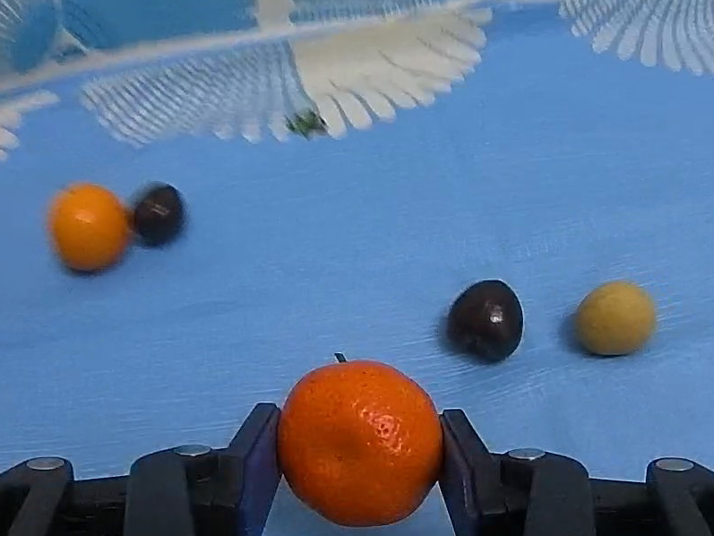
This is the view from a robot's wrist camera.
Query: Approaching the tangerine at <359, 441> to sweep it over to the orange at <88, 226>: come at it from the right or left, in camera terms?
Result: right
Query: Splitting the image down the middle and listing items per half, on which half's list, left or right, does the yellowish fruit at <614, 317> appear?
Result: right
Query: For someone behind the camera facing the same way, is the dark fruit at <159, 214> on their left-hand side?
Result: yes
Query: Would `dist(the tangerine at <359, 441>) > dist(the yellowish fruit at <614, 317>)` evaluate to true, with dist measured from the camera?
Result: no
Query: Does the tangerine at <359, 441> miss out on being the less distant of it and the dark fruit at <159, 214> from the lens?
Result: no
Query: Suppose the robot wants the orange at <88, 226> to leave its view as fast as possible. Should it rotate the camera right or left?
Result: right
